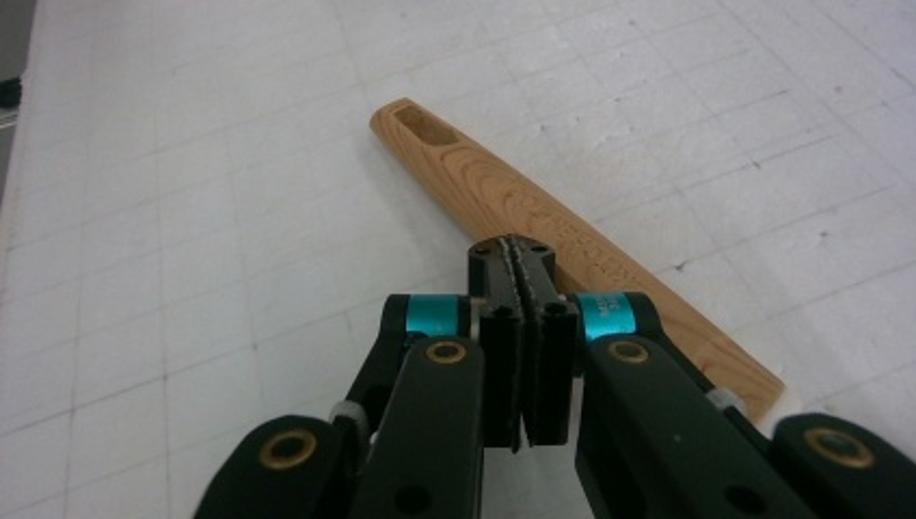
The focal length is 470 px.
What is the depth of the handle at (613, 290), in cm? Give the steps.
Real size ≈ 12.4 cm
Edge pixels: (372, 115), (772, 406)
Apparent size = sqrt((772 - 372)^2 + (406 - 115)^2) = 495 px
Distance from the camera = focal length * real size / apparent size = 470 * 12.4 / 495 = 11.8 cm
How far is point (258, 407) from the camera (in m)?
0.11
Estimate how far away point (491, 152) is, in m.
0.13
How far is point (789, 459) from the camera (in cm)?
5.2
